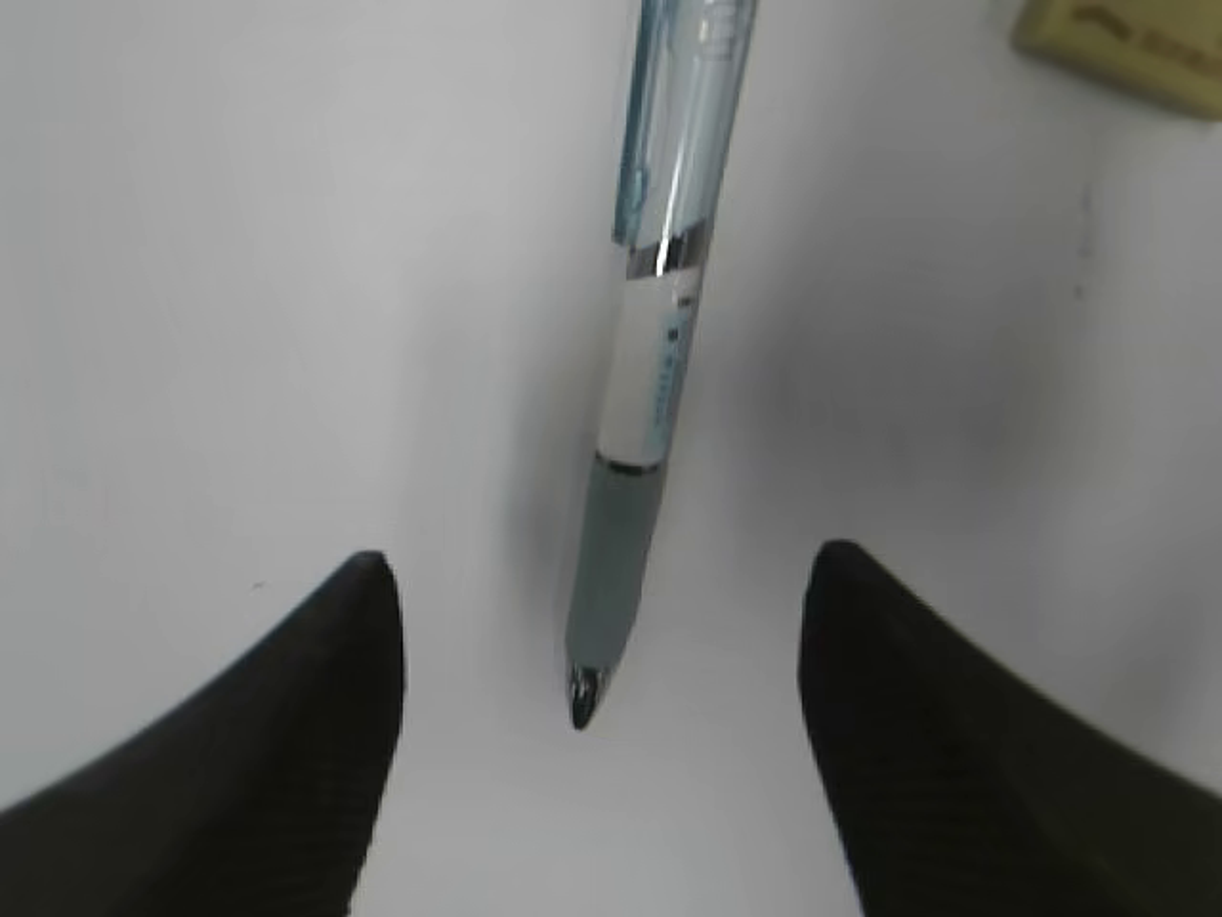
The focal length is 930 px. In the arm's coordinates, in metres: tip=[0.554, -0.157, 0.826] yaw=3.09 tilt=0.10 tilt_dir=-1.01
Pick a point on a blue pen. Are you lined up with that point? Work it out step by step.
Blue pen: pixel (694, 42)
Going straight down, the gripper lands at: (614, 497)
Error right in the picture ≈ 0.011 m
Error up in the picture ≈ 0.071 m
Picture right, in the arm's axes = (cos(yaw), sin(yaw)) = (cos(3.09), sin(3.09)) = (-0.999, 0.052)
Picture up, in the arm's axes = (-sin(yaw), cos(yaw)) = (-0.052, -0.999)
Move = error right × picture right + error up × picture up = 0.011 × (-0.999, 0.052) + 0.071 × (-0.052, -0.999) = (-0.015, -0.070) m
Target = tip + move = (0.554, -0.157) + (-0.015, -0.070) = (0.539, -0.227) m
Distance to move = √((-0.015)² + (-0.070)²) = 0.072 m
Lined up (within 0.02 m)? 0.072 ≥ 0.02, so no
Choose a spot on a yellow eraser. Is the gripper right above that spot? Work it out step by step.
Yellow eraser: pixel (1156, 48)
Going straight down, the gripper lands at: (614, 497)
Error right in the picture ≈ 0.075 m
Error up in the picture ≈ 0.070 m
Picture right, in the arm's axes = (cos(yaw), sin(yaw)) = (cos(3.09), sin(3.09)) = (-0.999, 0.052)
Picture up, in the arm's axes = (-sin(yaw), cos(yaw)) = (-0.052, -0.999)
Move = error right × picture right + error up × picture up = 0.075 × (-0.999, 0.052) + 0.070 × (-0.052, -0.999) = (-0.079, -0.066) m
Target = tip + move = (0.554, -0.157) + (-0.079, -0.066) = (0.475, -0.223) m
Distance to move = √((-0.079)² + (-0.066)²) = 0.103 m
Lined up (within 0.02 m)? 0.103 ≥ 0.02, so no
